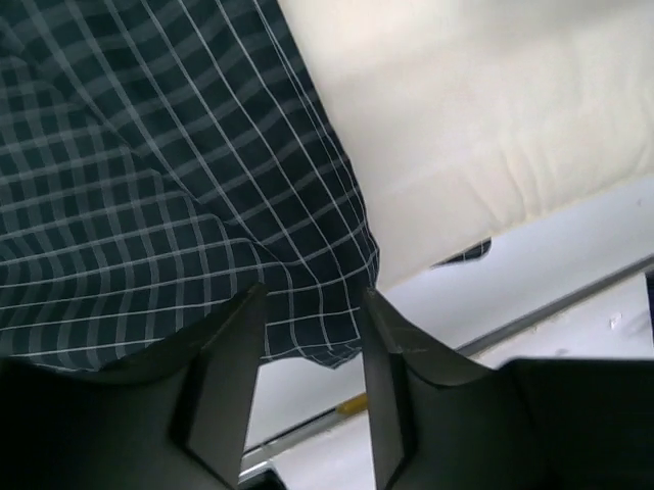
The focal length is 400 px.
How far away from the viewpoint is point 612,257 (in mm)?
388

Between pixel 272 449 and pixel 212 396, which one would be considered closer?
pixel 212 396

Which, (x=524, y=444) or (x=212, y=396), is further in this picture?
(x=212, y=396)

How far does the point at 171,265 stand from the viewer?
0.243 meters

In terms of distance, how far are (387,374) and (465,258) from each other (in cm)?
28.4

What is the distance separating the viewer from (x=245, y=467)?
0.367 meters

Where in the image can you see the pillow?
(491, 113)

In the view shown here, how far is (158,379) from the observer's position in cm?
6.2

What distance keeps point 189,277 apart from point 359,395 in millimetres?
209

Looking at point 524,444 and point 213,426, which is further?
point 213,426

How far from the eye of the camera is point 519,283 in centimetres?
37.4

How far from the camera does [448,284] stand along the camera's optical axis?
1.177 feet

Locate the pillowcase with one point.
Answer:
[154, 174]

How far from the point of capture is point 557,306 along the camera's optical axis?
0.388 metres

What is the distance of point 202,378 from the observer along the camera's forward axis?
7.9 cm

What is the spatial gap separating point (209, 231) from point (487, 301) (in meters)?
0.265

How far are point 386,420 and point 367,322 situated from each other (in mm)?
41

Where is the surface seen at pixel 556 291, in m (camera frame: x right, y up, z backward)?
(0.222, -0.041, -0.385)

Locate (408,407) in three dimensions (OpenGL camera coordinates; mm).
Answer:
(13, -25, -64)
